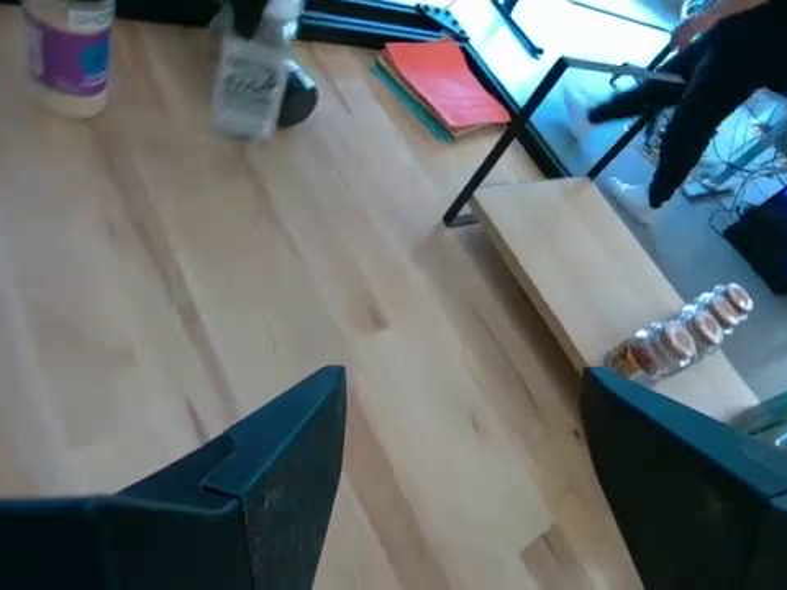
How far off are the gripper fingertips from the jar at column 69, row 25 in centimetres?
35.8 cm

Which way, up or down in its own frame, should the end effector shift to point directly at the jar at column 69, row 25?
up

